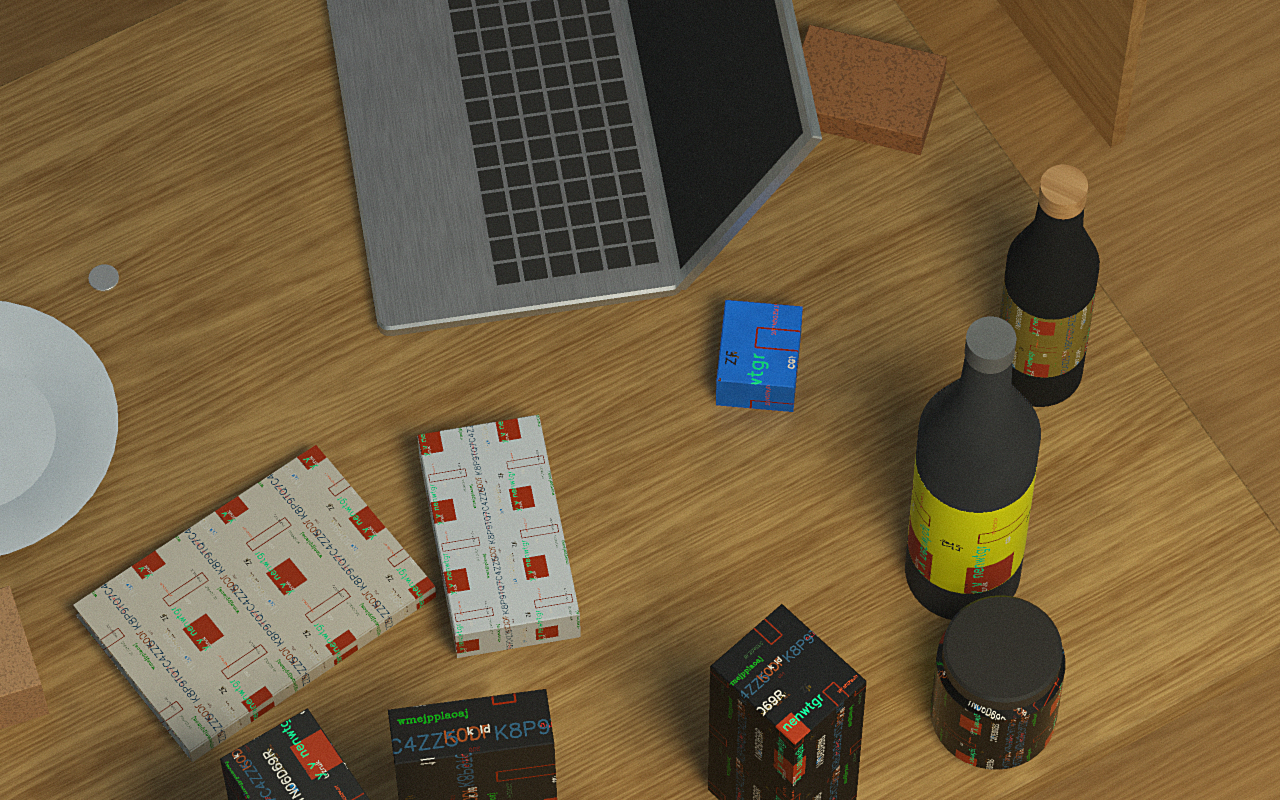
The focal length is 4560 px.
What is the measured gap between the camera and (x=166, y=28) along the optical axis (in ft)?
10.51

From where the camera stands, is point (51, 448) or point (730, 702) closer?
point (730, 702)

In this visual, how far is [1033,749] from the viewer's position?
9.524 ft

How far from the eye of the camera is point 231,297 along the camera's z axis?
309.5 cm

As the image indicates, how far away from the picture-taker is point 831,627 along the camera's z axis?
9.742 feet

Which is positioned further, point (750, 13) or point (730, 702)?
point (750, 13)

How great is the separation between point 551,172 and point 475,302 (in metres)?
0.12

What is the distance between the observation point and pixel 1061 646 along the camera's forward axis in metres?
2.85

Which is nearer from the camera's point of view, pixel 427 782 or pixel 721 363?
pixel 427 782

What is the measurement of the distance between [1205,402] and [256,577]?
1129mm

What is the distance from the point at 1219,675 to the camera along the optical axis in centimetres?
295.1

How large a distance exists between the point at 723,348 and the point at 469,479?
0.19 meters

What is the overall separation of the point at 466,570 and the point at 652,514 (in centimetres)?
13.8

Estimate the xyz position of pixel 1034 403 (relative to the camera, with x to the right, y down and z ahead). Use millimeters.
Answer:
(263, 2, 3046)

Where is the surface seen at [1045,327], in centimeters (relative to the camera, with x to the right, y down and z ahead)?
(26.3, -4.7, 295.8)

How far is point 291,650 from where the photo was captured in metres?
2.94

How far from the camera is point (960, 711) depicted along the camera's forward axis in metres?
2.86

